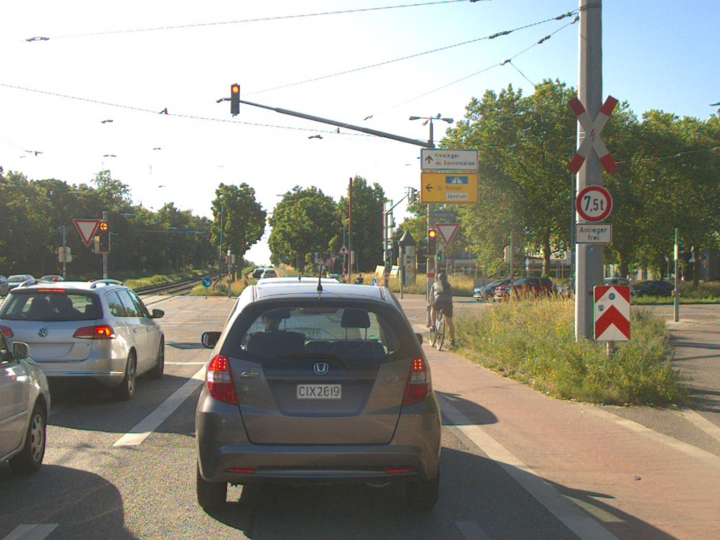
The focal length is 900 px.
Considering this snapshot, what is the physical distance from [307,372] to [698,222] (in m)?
79.1

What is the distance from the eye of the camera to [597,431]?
9.65 meters

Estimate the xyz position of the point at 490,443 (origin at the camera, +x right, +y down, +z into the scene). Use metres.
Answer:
(1.29, 1.64, 8.94)

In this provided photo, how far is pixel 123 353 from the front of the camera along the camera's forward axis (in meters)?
11.2

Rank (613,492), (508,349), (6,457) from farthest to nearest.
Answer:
1. (508,349)
2. (613,492)
3. (6,457)

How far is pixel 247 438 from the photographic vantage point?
570cm

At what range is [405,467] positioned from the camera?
5.77 meters

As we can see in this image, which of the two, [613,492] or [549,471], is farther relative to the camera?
[549,471]

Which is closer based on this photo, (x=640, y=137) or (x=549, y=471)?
(x=549, y=471)

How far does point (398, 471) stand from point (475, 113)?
7463 centimetres

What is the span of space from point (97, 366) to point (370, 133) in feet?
64.5

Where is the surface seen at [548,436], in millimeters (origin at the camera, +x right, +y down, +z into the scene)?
(1943, 1635, 9318)

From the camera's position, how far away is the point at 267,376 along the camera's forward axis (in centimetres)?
569

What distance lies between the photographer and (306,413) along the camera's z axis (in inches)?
225

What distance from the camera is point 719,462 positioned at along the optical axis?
8075mm

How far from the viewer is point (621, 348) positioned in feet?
50.8

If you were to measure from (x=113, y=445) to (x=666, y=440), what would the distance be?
5.45 m

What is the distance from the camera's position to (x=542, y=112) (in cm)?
7573

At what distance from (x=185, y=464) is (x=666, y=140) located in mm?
79684

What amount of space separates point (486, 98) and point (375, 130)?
52.4 metres

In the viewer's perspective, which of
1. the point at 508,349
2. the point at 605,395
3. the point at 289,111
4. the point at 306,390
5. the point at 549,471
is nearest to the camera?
the point at 306,390

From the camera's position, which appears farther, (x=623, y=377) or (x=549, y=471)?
(x=623, y=377)

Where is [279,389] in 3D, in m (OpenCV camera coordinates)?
(-0.51, 0.72, 5.64)
